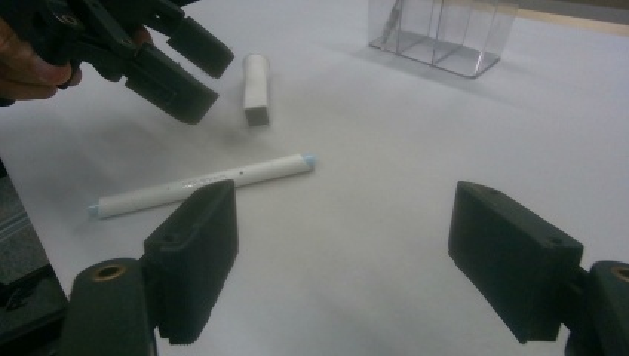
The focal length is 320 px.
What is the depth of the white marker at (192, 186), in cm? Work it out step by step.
Physical size ≈ 14.6 cm
Endpoints: (89, 210), (314, 160)
Apparent size = sqrt((314 - 89)^2 + (210 - 160)^2) = 230 px
Depth = focal length * physical size / apparent size = 320 * 14.6 / 230 = 20.3 cm
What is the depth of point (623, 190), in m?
0.192
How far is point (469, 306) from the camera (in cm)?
15.2
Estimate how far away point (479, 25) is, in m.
0.263
